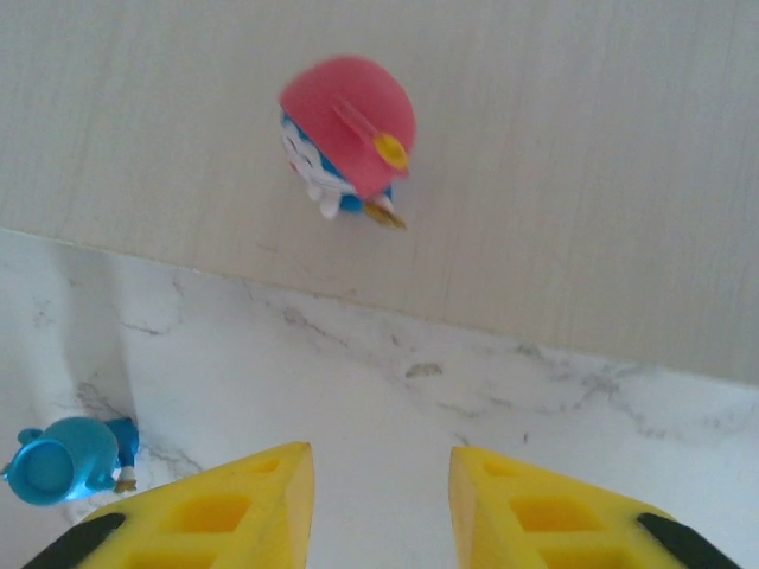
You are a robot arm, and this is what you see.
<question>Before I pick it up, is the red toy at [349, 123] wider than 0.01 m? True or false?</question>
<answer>true</answer>
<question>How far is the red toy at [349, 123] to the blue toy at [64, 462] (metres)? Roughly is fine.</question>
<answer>0.15</answer>
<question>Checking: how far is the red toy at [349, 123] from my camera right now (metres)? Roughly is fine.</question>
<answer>0.09</answer>
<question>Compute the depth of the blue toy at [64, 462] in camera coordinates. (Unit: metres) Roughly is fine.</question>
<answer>0.16</answer>
